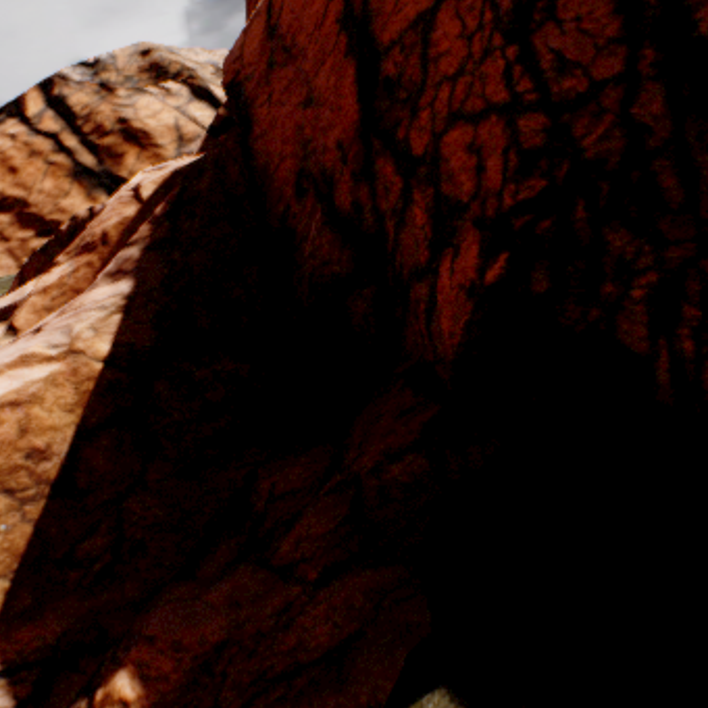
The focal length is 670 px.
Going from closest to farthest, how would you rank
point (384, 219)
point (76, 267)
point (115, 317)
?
point (384, 219)
point (115, 317)
point (76, 267)

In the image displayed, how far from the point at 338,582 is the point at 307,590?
413 mm

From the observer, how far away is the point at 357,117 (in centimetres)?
1249

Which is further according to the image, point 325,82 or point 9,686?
point 325,82

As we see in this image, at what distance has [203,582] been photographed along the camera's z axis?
31.6 ft

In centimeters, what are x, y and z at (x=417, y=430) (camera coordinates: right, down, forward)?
(87, 110, 999)

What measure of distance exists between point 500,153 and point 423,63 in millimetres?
2561

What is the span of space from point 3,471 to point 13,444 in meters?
0.48

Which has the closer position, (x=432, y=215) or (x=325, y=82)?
(x=432, y=215)

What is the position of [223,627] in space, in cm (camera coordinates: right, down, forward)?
(-168, 344, 839)

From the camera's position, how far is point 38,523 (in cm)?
1066

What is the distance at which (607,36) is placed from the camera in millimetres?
9667

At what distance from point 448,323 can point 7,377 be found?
7.77 meters

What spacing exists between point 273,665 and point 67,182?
33.6 meters

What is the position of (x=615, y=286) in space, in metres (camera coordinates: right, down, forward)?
(3.43, -0.93, 9.36)

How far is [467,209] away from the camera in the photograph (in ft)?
33.4

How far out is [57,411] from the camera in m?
11.4

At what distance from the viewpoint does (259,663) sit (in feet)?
26.3

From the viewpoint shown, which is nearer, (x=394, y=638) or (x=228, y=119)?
(x=394, y=638)

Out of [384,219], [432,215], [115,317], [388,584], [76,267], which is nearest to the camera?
[388,584]

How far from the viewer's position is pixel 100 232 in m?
17.9

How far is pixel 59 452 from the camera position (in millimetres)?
11175

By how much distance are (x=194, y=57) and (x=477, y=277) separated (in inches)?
1622
